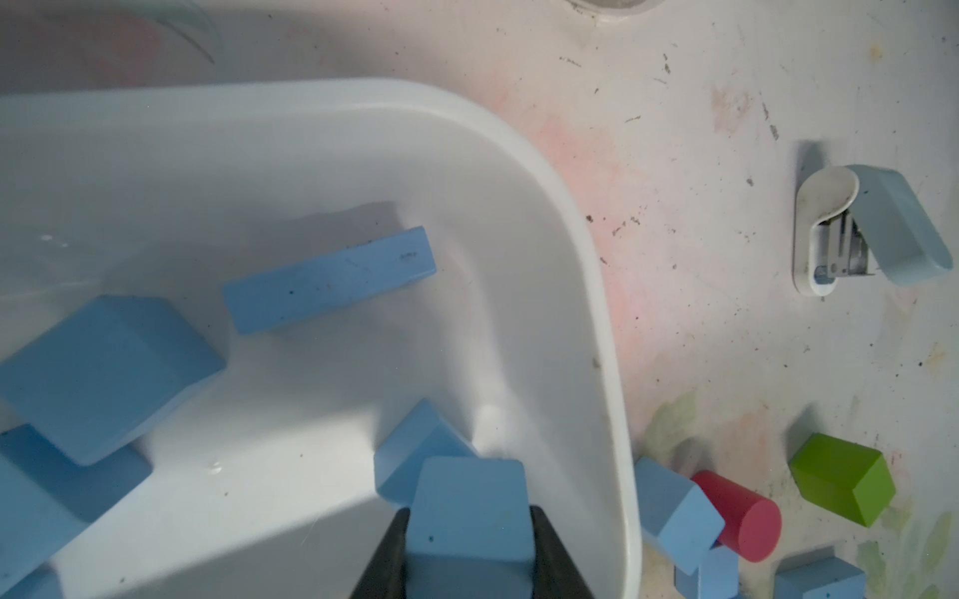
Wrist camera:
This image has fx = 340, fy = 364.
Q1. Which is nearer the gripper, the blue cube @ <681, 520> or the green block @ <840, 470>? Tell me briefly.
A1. It would be the blue cube.

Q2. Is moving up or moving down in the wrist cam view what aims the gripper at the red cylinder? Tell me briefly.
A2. Down, in its own frame.

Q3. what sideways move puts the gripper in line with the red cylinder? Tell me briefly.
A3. My estimate is 13.5 centimeters right.

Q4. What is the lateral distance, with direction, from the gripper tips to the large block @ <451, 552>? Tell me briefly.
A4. Roughly 0.4 centimeters left.

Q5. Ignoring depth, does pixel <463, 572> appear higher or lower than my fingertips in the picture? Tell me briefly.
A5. Pixel <463, 572> is lower in the picture.

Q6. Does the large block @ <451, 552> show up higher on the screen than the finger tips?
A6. No.

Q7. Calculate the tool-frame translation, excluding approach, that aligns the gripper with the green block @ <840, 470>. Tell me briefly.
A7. You'd move 21.2 centimeters right and 6.9 centimeters down.

